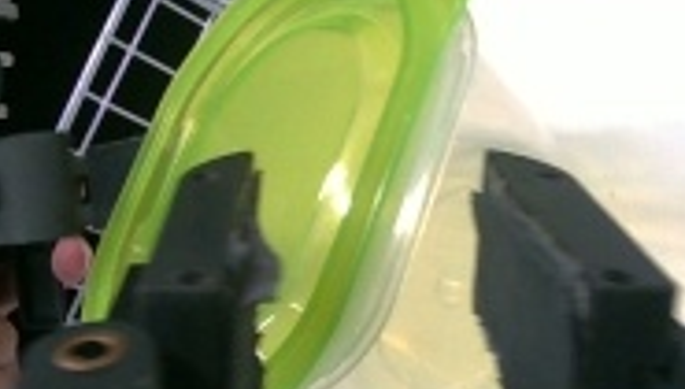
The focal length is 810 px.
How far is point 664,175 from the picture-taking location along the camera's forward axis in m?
0.15

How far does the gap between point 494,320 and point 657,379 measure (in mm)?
25

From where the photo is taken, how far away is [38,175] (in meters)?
0.17

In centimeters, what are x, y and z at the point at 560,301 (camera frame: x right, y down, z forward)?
(2.0, 1.0, 7.5)

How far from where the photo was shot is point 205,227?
87 millimetres

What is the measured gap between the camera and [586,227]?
0.270 ft

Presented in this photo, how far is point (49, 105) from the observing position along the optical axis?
112.2 centimetres

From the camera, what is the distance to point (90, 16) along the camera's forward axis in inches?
44.45

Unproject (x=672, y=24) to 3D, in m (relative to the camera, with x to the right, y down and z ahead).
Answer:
(0.063, -0.033, 0.157)

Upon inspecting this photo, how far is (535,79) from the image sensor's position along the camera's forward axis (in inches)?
7.16

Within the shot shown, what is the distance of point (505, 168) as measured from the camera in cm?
9.7

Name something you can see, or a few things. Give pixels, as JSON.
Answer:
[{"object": "green lid", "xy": [294, 127]}]
